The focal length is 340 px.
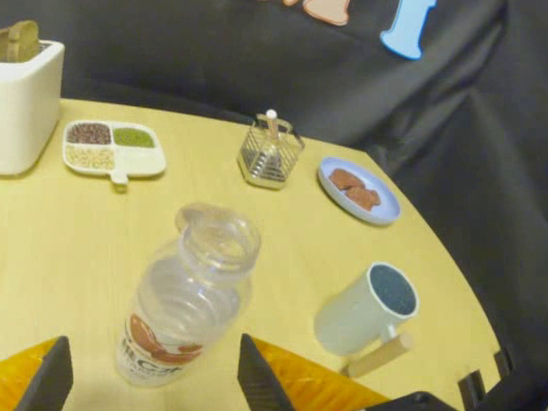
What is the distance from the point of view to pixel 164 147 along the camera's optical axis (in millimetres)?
513

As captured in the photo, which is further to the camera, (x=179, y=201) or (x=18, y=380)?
(x=179, y=201)

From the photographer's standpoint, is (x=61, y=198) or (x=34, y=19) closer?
(x=61, y=198)

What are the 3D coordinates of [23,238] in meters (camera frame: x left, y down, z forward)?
(0.246, 0.037, 0.268)

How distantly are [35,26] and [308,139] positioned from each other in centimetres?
65.4

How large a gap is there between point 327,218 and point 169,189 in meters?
0.27

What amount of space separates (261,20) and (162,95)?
1.039ft

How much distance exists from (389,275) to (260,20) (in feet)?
2.17

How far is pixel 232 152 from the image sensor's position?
59.6cm

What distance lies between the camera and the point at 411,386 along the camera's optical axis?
1.125ft

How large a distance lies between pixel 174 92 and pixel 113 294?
0.61 meters

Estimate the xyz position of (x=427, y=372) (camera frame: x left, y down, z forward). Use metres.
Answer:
(-0.234, 0.245, 0.375)

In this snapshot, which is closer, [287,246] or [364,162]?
[287,246]

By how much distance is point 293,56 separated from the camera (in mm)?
771

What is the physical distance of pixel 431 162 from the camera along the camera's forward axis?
120.0cm

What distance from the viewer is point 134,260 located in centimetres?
31.5

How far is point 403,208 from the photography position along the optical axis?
2.432ft

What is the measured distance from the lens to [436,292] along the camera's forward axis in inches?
21.12

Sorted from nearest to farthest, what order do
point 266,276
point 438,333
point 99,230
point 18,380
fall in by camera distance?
point 18,380, point 99,230, point 266,276, point 438,333

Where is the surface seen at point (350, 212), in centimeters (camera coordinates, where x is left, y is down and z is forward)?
(-14.0, 1.3, 60.2)

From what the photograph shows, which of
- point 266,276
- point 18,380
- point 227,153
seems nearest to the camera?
point 18,380

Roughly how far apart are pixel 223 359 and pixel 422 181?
3.886ft

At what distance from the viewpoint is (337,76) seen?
85.3 cm
